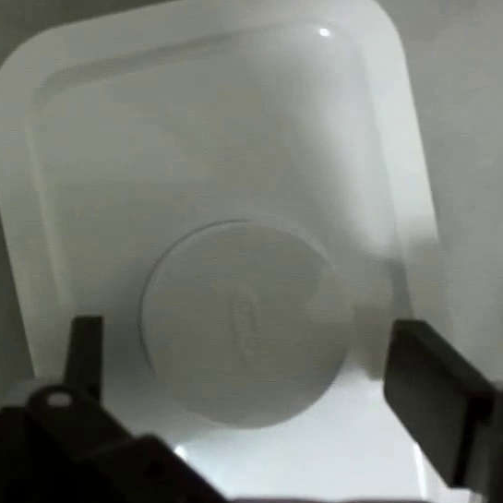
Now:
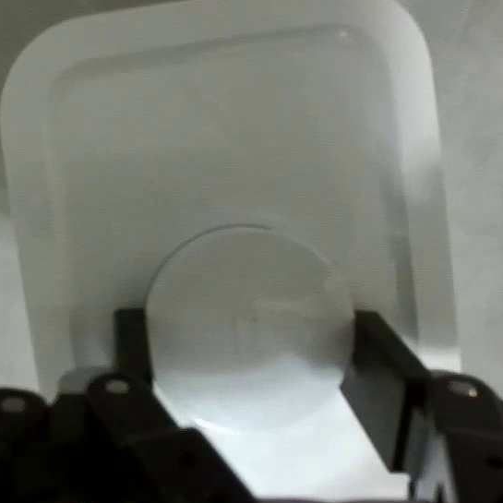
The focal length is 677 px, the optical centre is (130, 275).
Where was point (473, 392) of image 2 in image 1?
on the gripper
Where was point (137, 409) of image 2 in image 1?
on the gripper
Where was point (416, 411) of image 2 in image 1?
on the gripper
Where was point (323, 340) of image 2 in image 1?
moved
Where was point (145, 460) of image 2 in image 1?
on the gripper
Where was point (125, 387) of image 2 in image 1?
on the gripper
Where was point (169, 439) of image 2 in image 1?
on the gripper
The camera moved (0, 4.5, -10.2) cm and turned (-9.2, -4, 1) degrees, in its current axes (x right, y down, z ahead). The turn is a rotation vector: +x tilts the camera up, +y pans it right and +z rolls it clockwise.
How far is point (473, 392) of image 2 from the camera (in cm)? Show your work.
Match in image 1: it moves with the camera, so can't triangulate
Estimated depth ≈ 12.3 cm
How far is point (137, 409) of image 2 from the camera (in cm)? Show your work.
Match in image 1: it moves with the camera, so can't triangulate
Estimated depth ≈ 11.7 cm
